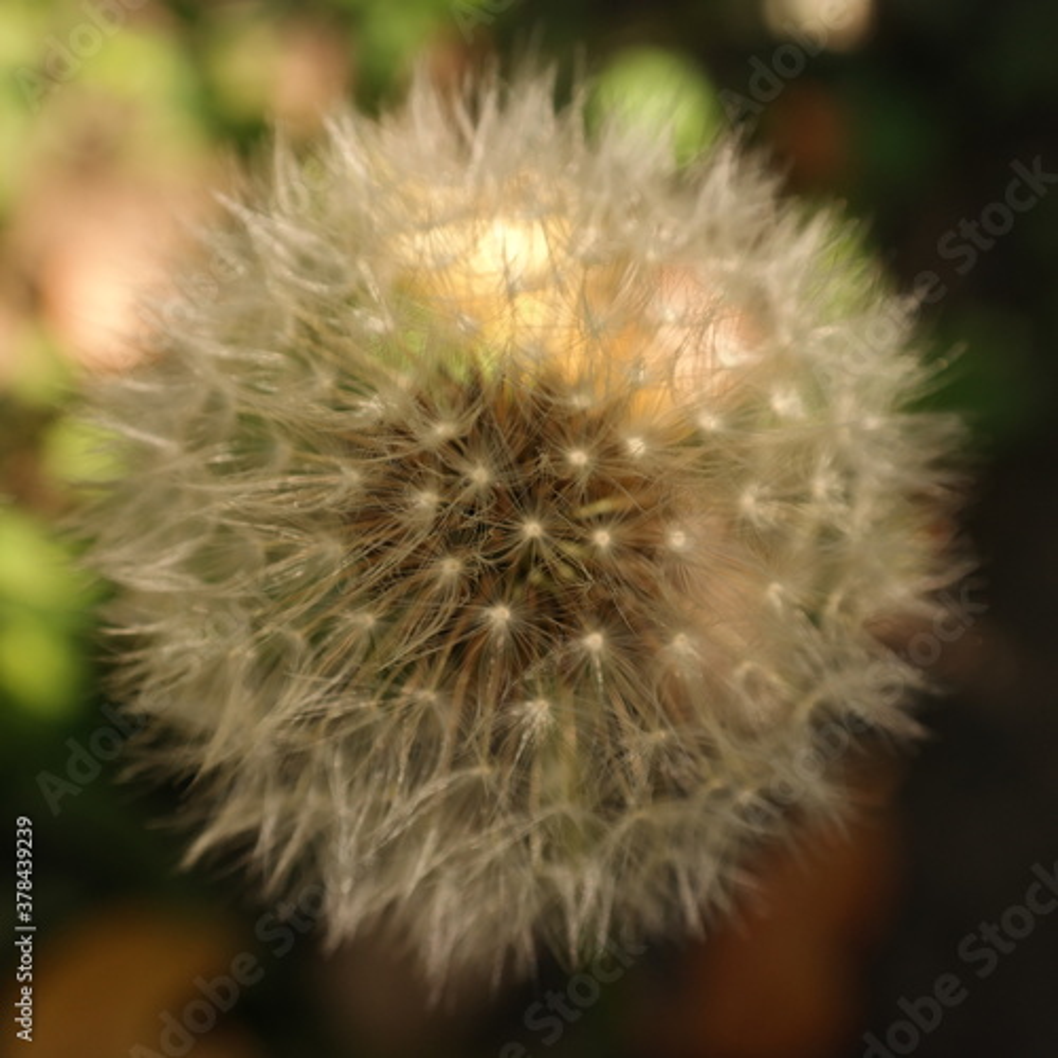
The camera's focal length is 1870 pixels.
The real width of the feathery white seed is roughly 4.3 centimetres.
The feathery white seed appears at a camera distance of 9.0 centimetres.
